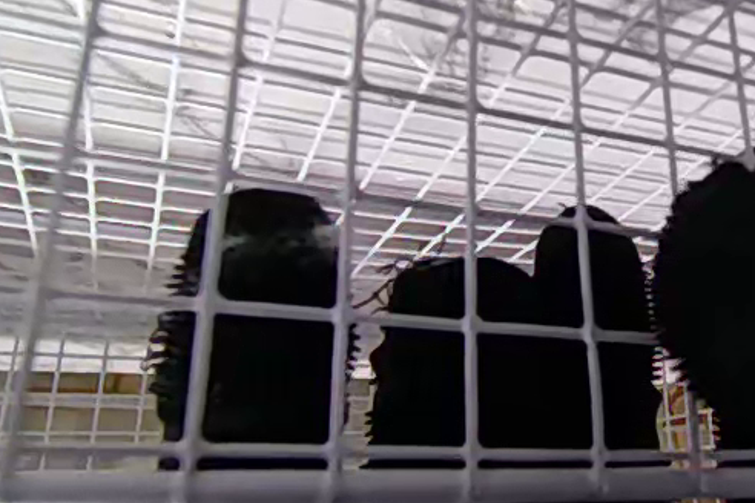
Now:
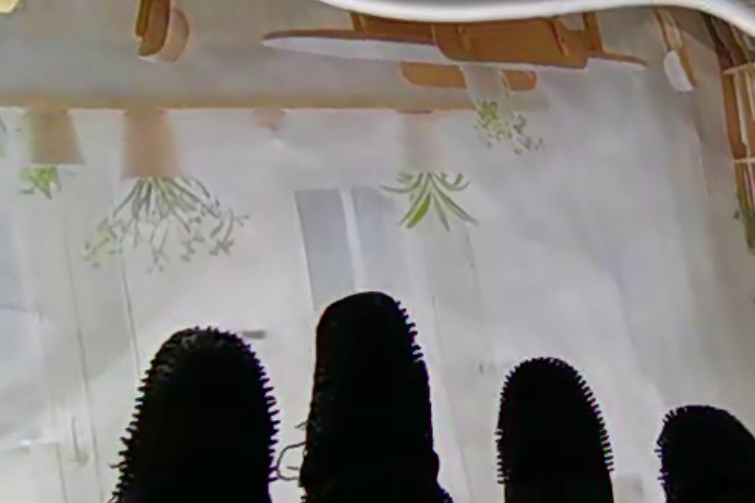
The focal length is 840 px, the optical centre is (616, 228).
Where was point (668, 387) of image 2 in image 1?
out of view
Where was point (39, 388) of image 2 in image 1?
out of view
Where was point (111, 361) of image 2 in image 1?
out of view
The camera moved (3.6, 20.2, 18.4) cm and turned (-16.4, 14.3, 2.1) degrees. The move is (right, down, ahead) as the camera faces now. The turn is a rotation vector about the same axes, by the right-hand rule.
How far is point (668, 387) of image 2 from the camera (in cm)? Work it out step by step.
Same point in image 1: out of view, so can't triangulate
Depth: about 83.4 cm
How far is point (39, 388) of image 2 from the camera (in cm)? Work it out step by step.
Same point in image 1: out of view, so can't triangulate
Depth: about 51.3 cm
